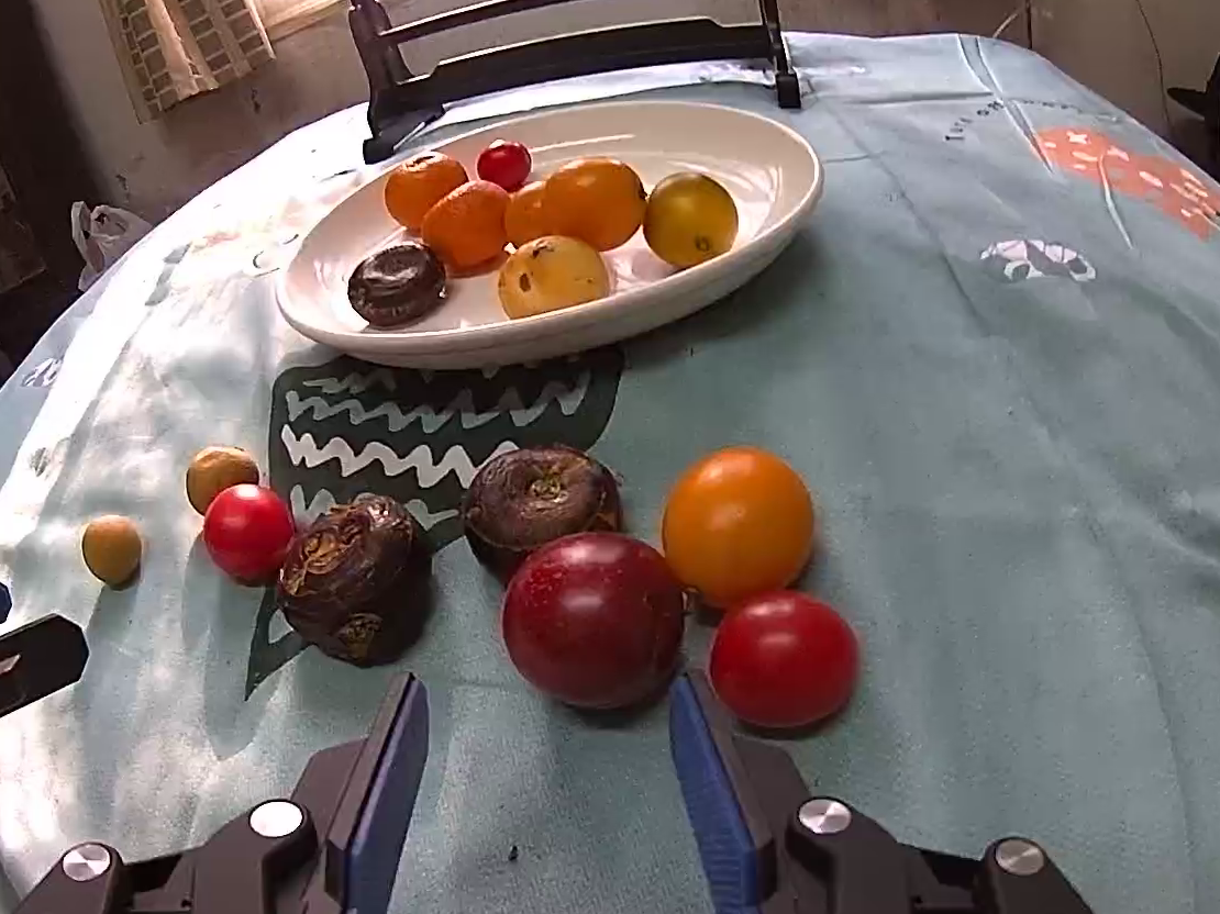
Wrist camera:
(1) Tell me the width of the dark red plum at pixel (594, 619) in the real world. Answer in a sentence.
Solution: I'd say 3.8 centimetres.
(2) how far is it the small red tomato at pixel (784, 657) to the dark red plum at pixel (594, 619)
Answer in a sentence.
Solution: It comes to 3.8 centimetres.
